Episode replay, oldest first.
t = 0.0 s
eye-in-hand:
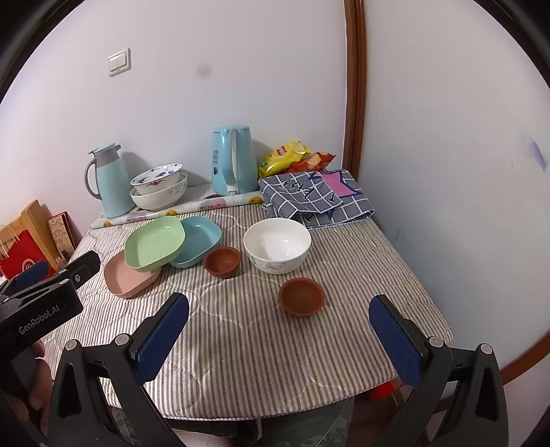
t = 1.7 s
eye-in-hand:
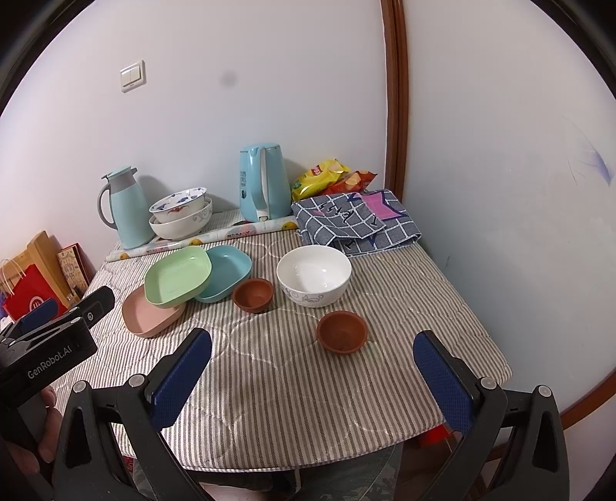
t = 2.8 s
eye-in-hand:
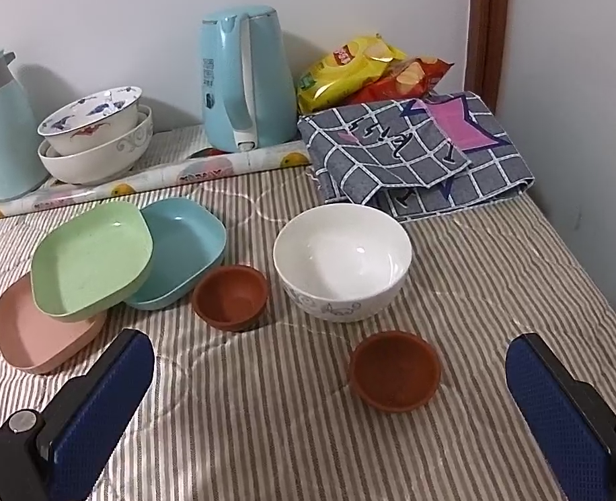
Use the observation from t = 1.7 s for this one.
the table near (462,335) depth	33.1 cm
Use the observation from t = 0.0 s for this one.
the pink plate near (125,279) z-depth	36.9 cm
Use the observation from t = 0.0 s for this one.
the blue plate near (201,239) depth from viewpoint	46.8 cm
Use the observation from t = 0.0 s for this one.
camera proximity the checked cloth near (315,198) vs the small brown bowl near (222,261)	The small brown bowl
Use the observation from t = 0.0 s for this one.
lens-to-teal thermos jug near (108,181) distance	49.8 cm
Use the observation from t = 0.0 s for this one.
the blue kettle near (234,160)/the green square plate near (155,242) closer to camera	The green square plate
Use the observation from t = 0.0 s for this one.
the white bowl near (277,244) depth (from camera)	43.0 cm
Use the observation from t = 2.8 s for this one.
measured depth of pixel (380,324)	37.9 cm
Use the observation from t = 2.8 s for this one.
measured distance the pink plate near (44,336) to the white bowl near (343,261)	33.7 cm
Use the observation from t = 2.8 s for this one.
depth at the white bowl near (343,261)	41.2 cm
